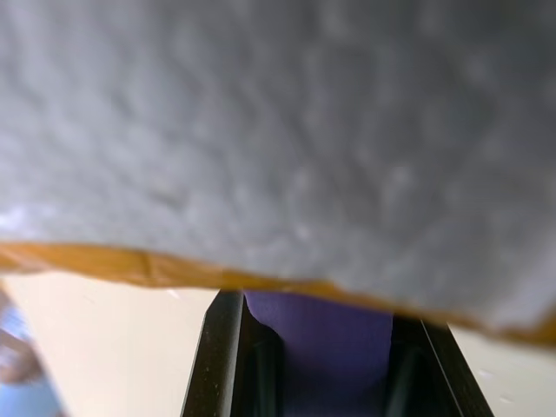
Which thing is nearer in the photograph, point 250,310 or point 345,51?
point 345,51

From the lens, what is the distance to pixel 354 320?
0.062 meters

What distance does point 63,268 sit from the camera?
0.217 ft

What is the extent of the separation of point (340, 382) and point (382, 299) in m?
0.021

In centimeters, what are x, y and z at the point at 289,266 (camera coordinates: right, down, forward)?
(0.2, 0.9, 5.5)

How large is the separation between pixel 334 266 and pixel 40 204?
0.154ft

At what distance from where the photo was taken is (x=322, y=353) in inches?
2.50

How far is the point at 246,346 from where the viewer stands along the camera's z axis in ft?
0.206

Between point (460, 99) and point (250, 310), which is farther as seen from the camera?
point (250, 310)

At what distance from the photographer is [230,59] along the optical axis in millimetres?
42

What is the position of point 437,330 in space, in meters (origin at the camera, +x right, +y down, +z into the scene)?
(0.030, 0.023, 0.065)

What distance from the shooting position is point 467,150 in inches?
1.71

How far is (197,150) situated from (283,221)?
0.051ft

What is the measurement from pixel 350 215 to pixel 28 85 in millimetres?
46

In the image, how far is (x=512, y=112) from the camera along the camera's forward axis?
41 millimetres

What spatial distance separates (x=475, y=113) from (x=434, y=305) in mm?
29

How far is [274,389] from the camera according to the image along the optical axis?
0.062 m

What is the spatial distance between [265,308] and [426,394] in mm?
33

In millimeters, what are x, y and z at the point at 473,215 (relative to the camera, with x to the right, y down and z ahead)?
(26, 0, 46)

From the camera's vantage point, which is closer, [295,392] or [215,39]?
[215,39]

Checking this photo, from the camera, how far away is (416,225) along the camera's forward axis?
0.155ft
